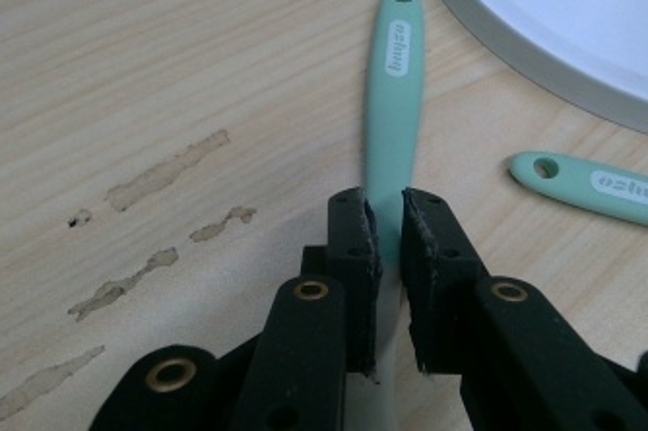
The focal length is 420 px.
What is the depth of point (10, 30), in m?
0.146
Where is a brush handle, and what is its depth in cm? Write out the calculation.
Position in the image: (594, 185)
Opposite edges: (630, 221), (642, 176)
Apparent span = √((642 − 630)² + (221 − 176)²) = 47 px
Physical span ≈ 1.3 cm
Distance = focal length × physical span / apparent span = 420 × 1.3 / 47 = 11.6 cm
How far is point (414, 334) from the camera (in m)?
0.082
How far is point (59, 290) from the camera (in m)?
0.107
